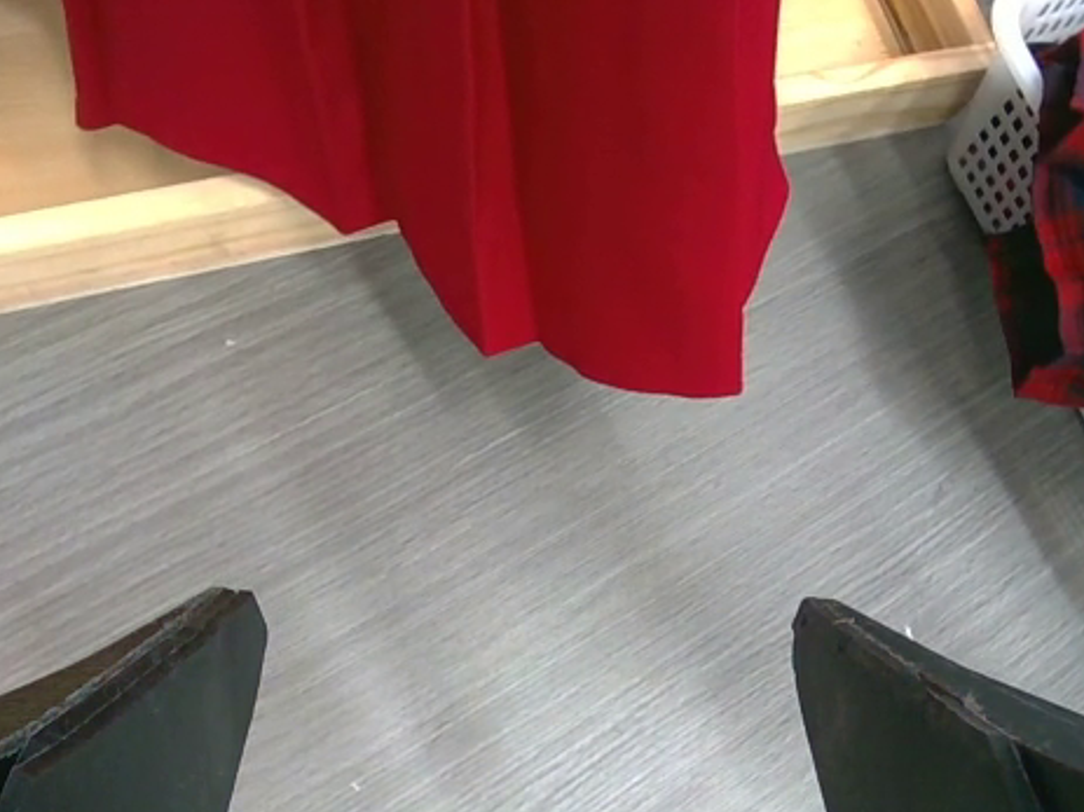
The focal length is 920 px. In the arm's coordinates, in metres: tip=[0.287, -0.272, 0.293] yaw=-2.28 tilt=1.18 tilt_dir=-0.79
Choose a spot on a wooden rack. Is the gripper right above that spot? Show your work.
Wooden rack: at (134, 207)
Spot straight below the gripper: (400, 721)
Gap right in the image ≈ -0.124 m
Gap up in the image ≈ 0.203 m
Image right, in the arm's axes = (cos(yaw), sin(yaw)) = (cos(-2.28), sin(-2.28)) = (-0.651, -0.759)
Image up, in the arm's axes = (-sin(yaw), cos(yaw)) = (0.759, -0.651)
Move = gap right × image right + gap up × image up = -0.124 × (-0.651, -0.759) + 0.203 × (0.759, -0.651) = (0.235, -0.038) m
Goal = tip + move = (0.287, -0.272) + (0.235, -0.038) = (0.522, -0.310) m
Distance to move = √(0.235² + (-0.038)²) = 0.238 m
Lined up (within 0.02 m)? 0.238 ≥ 0.02, so no
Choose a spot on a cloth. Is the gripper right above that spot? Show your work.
Cloth: at (551, 104)
Spot straight below the gripper: (400, 721)
Gap right in the image ≈ 0.019 m
Gap up in the image ≈ 0.157 m
Image right, in the arm's axes = (cos(yaw), sin(yaw)) = (cos(-2.28), sin(-2.28)) = (-0.651, -0.759)
Image up, in the arm's axes = (-sin(yaw), cos(yaw)) = (0.759, -0.651)
Move = gap right × image right + gap up × image up = 0.019 × (-0.651, -0.759) + 0.157 × (0.759, -0.651) = (0.107, -0.117) m
Goal = tip + move = (0.287, -0.272) + (0.107, -0.117) = (0.394, -0.389) m
Distance to move = √(0.107² + (-0.117)²) = 0.159 m
Lined up (within 0.02 m)? 0.159 ≥ 0.02, so no
